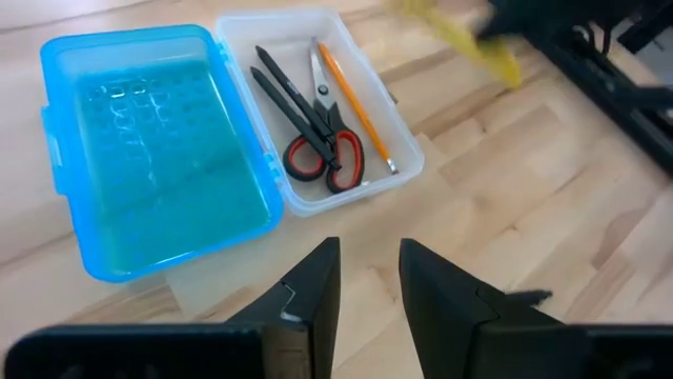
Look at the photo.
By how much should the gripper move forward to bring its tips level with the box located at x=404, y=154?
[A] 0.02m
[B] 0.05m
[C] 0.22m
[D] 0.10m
C
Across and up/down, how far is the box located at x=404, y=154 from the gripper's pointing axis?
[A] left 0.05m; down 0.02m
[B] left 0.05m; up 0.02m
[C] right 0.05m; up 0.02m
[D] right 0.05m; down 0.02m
D
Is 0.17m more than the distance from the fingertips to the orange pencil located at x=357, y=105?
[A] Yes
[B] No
B
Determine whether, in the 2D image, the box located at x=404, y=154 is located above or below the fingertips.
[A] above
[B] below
A
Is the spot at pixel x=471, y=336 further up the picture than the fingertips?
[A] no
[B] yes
A
